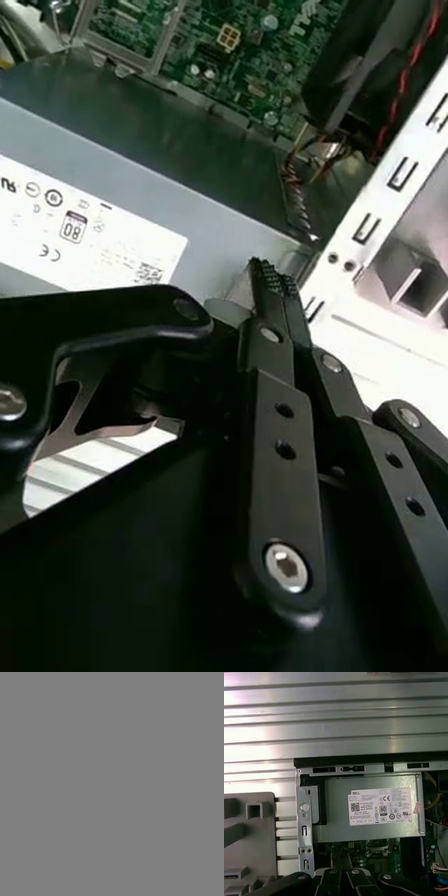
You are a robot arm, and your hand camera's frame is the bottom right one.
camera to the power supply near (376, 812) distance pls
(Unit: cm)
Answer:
Approx. 22.5 cm
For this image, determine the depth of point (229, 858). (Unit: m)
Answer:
Approx. 0.357 m
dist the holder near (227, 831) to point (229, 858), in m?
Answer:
Approx. 0.094 m
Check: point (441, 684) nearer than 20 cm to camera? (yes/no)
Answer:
No
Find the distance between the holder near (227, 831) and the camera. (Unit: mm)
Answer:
Approx. 302 mm
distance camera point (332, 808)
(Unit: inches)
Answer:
Approx. 8.7 in
